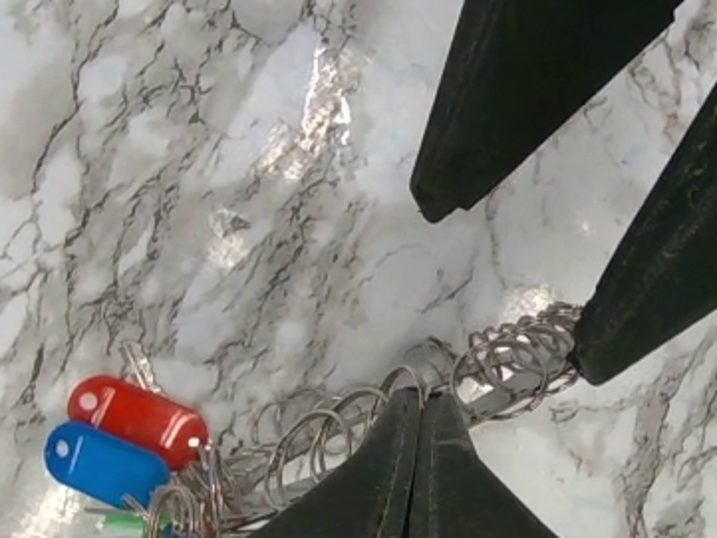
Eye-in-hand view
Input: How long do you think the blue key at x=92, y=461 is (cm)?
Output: 3.9 cm
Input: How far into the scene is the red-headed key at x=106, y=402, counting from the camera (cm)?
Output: 26.8 cm
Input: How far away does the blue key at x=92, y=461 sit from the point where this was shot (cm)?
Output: 25.8 cm
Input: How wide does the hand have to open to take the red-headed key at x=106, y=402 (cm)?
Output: 1.8 cm
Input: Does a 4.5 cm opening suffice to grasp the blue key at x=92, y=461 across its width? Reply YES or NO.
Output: YES
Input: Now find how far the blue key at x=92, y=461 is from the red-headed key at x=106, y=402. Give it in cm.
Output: 2.1 cm
